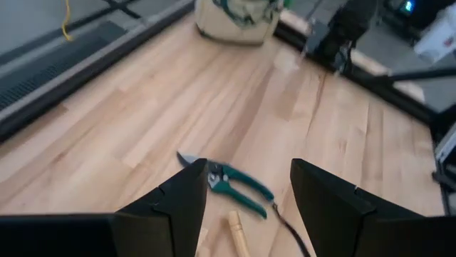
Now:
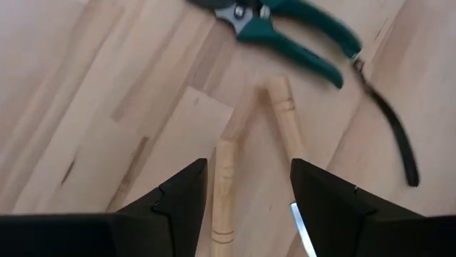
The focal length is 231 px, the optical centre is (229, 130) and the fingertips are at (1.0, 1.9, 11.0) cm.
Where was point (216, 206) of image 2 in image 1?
out of view
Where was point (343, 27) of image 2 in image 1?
[264, 187]
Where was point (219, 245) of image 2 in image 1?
out of view
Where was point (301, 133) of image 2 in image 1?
[246, 244]
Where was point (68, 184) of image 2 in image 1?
out of view
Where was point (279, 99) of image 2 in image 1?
[234, 223]
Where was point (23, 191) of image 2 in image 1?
out of view
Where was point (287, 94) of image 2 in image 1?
[238, 220]
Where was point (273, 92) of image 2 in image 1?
[230, 219]
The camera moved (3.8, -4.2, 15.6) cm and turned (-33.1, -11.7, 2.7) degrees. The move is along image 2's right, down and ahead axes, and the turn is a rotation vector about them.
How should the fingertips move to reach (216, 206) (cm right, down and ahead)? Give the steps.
Match in image 1: out of view, so can't triangulate
Depth by eye ≈ 17.2 cm
Right of the camera = (x − centre x) × depth ÷ focal length = (216 − 229) × 17.2 ÷ 231 = -1.0 cm
Down from the camera = (y − centre y) × depth ÷ focal length = (206 − 130) × 17.2 ÷ 231 = 5.7 cm
Offset = (right, down, depth) − fingertips = (-1.0, 5.7, 17.2) − (1.0, 1.9, 11.0) = (-2.0, 3.8, 6.2) cm
Between the fingers? no
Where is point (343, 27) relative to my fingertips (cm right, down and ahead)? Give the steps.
Match in image 1: (264, 187)
Lens distortion: small
With the camera's turn undone = (264, 187) rotated by (33.1, 11.7, -2.7) degrees = (317, 45)
Disparity in x = 317 − 343 = -26 px
Pixels from centre = 317 − 229 = 88 px
Depth = (focal length × move right − pixels from centre × move ahead) ÷ disparity = (231 × 3.8 − 88 × 15.6) ÷ (-26) = (877.8 − 1372.8) ÷ (-26) = -495 ÷ (-26) = 19.0 cm
Right of the camera = (x − centre x) × depth ÷ focal length = (343 − 229) × 19.0 ÷ 231 = 9.4 cm
Down from the camera = (y − centre y) × depth ÷ focal length = (27 − 130) × 19.0 ÷ 231 = -8.5 cm
Offset = (right, down, depth) − fingertips = (9.4, -8.5, 19.0) − (1.0, 1.9, 11.0) = (8.4, -10.4, 8.0) cm
Between the fingers? no
